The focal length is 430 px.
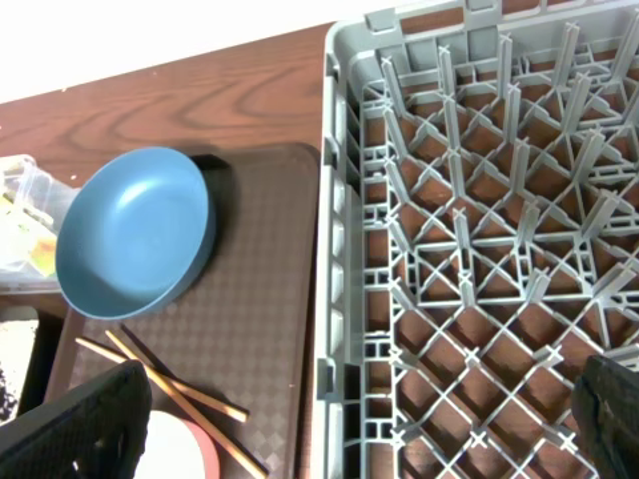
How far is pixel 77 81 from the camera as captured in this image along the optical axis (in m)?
0.70

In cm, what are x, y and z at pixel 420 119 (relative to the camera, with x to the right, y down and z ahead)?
(10.6, -12.7, 44.6)

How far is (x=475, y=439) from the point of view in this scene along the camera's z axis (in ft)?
1.09

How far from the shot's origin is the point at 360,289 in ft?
1.33

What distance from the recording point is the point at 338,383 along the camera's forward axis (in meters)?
0.34

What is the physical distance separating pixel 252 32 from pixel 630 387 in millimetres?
614

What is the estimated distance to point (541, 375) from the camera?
1.111 ft

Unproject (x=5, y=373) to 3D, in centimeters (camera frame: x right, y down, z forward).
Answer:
(-37.5, 16.1, 55.0)

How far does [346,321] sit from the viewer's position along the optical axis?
36.5 centimetres

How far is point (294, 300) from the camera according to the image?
0.45m

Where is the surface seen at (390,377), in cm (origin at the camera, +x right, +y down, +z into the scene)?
(6.4, 12.3, 38.2)

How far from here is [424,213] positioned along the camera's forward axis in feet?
1.36

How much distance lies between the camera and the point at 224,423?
430 millimetres

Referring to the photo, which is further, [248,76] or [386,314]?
[248,76]

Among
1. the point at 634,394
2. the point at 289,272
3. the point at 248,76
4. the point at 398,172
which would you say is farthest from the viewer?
the point at 248,76

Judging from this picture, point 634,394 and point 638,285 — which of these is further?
point 638,285

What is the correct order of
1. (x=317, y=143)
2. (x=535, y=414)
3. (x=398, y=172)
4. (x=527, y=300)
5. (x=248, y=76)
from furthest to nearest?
(x=248, y=76) > (x=317, y=143) > (x=398, y=172) > (x=527, y=300) > (x=535, y=414)

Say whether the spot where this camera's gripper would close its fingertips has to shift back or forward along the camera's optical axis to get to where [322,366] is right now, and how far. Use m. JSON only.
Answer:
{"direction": "forward", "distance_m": 0.223}

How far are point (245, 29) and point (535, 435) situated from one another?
0.57m

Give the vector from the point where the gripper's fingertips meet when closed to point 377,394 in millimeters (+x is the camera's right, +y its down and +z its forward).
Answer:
(44, 103, 285)

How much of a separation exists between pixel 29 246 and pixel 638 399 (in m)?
0.62

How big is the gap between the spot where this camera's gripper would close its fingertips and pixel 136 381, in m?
0.05

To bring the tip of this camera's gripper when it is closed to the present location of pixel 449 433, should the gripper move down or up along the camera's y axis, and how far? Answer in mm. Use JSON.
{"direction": "down", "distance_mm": 127}

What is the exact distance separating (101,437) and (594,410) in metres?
0.10

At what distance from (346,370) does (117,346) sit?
0.29 metres

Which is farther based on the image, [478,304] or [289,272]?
[289,272]

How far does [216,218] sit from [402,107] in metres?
0.25
